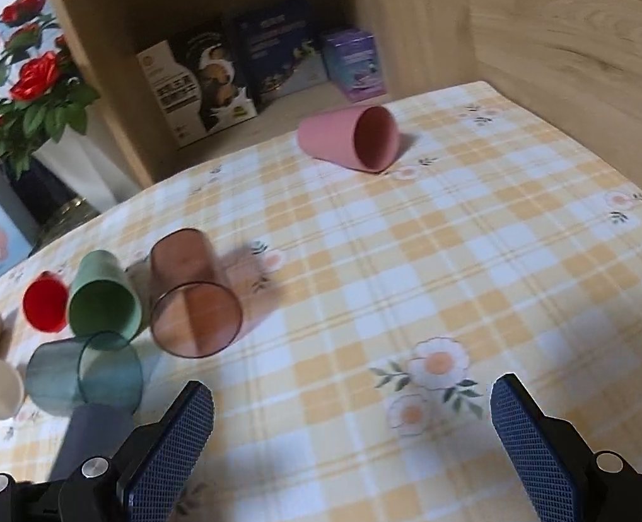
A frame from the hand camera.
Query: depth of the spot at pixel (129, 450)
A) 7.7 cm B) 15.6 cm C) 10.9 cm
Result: A) 7.7 cm
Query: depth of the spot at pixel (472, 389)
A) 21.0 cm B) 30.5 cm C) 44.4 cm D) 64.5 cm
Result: A) 21.0 cm
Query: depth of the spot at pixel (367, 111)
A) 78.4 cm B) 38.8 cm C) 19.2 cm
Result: B) 38.8 cm
